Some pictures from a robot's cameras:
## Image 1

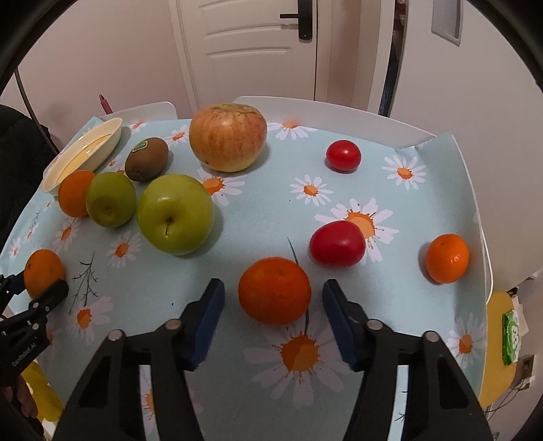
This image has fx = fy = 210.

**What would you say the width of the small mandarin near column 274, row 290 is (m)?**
Looks like 0.037 meters.

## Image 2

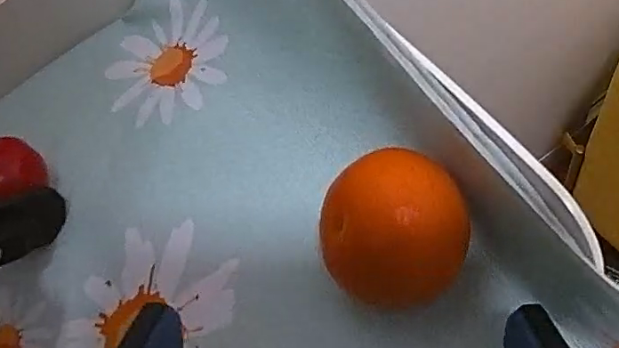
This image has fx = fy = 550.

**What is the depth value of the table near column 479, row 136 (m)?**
0.108 meters, roughly.

